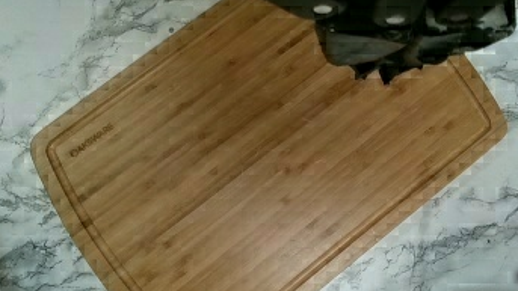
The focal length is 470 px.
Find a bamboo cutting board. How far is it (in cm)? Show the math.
Position in the image: (266, 169)
Endpoints: (181, 31), (351, 261)
Apparent size = √((351 − 181)² + (261 − 31)²) = 286 px
True size ≈ 29.3 cm
Distance = focal length × true size / apparent size = 470 × 29.3 / 286 = 48.2 cm
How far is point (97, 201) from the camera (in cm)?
45.9
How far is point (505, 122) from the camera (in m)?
0.478
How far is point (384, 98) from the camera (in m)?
0.475
